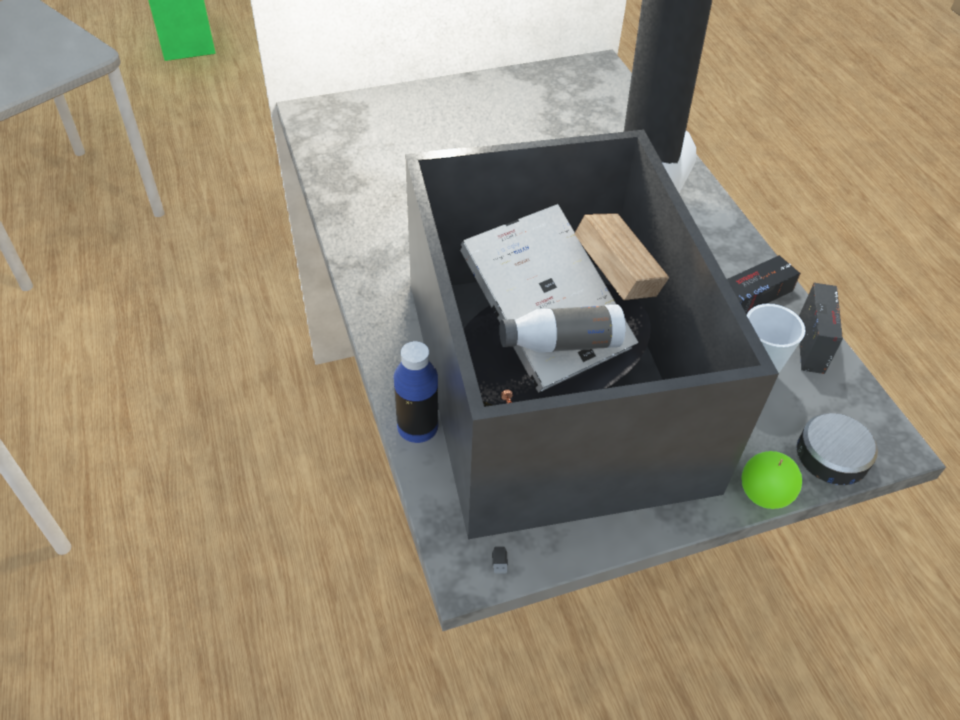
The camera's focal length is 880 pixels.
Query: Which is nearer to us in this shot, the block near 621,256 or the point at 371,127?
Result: The nearer one is the block near 621,256.
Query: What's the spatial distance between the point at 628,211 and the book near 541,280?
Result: ~20.8 centimetres
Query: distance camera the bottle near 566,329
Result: 94.7 centimetres.
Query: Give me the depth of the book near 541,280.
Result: Maybe 101.5 centimetres.
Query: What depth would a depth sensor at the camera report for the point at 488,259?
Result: Estimated at 100.8 centimetres.
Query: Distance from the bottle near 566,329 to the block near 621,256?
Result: 11.6 centimetres or so.
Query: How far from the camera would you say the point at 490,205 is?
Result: Somewhere near 111.5 centimetres.
